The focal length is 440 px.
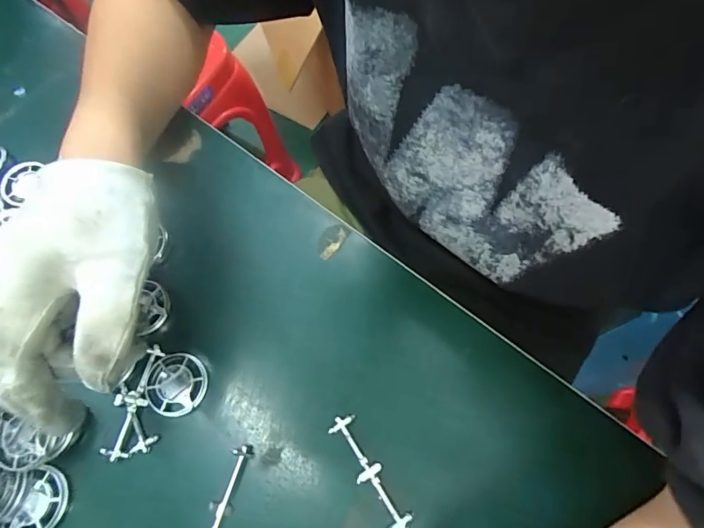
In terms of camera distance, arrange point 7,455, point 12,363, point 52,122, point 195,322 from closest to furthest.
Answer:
point 12,363, point 7,455, point 195,322, point 52,122

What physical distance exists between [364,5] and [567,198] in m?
0.164

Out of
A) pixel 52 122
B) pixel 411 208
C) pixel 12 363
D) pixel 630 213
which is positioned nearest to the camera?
pixel 12 363

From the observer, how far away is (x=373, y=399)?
333 mm

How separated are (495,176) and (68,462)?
33.5 centimetres

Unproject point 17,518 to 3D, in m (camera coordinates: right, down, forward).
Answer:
(-0.196, 0.149, 0.248)

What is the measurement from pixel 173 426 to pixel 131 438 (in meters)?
0.031

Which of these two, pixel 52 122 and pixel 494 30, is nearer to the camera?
pixel 494 30

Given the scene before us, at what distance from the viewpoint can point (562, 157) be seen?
250 millimetres

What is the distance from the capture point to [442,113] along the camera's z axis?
309 millimetres

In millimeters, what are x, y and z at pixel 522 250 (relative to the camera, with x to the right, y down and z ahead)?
(124, -10, 327)

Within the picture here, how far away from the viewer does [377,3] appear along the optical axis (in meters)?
0.266

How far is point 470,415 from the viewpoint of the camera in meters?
0.312

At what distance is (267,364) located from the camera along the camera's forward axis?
1.101 ft

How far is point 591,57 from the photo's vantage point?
200 mm

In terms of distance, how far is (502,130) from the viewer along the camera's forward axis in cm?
28.5

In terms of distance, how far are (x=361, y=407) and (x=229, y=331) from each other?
0.378ft

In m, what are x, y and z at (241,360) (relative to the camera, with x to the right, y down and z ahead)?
(-0.083, 0.073, 0.328)

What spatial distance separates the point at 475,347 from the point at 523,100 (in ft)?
0.557

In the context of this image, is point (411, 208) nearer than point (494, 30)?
No

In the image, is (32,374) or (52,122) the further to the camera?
(52,122)

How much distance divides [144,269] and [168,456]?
160mm

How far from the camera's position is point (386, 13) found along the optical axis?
0.269 m
